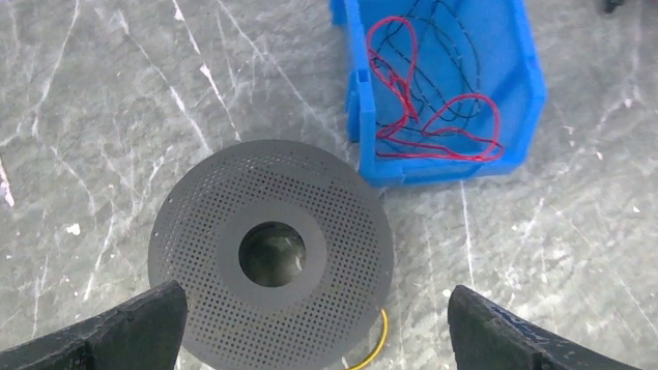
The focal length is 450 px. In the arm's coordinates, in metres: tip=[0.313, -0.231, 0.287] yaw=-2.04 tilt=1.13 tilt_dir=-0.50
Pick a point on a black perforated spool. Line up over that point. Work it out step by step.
Black perforated spool: at (269, 332)
Where the gripper would land: (310, 323)
Offset right in the picture ≈ -0.033 m
Offset up in the picture ≈ -0.006 m
Picture right, in the arm's axes = (cos(yaw), sin(yaw)) = (cos(-2.04), sin(-2.04)) = (-0.452, -0.892)
Picture up, in the arm's axes = (-sin(yaw), cos(yaw)) = (0.892, -0.452)
Move = offset right * picture right + offset up * picture up = -0.033 * (-0.452, -0.892) + (-0.006) * (0.892, -0.452) = (0.010, 0.032) m
Goal = tip + move = (0.313, -0.231) + (0.010, 0.032) = (0.323, -0.199) m
Distance to move = sqrt(0.010^2 + 0.032^2) = 0.034 m
Lined up before moving (within 0.02 m)? 0.034 >= 0.02, so no
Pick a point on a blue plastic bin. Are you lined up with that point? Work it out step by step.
Blue plastic bin: at (486, 19)
Where the gripper would land: (310, 323)
Offset right in the picture ≈ 0.159 m
Offset up in the picture ≈ 0.282 m
Picture right, in the arm's axes = (cos(yaw), sin(yaw)) = (cos(-2.04), sin(-2.04)) = (-0.452, -0.892)
Picture up, in the arm's axes = (-sin(yaw), cos(yaw)) = (0.892, -0.452)
Move = offset right * picture right + offset up * picture up = 0.159 * (-0.452, -0.892) + 0.282 * (0.892, -0.452) = (0.180, -0.269) m
Goal = tip + move = (0.313, -0.231) + (0.180, -0.269) = (0.493, -0.500) m
Distance to move = sqrt(0.180^2 + (-0.269)^2) = 0.324 m
Lined up (within 0.02 m)? 0.324 >= 0.02, so no
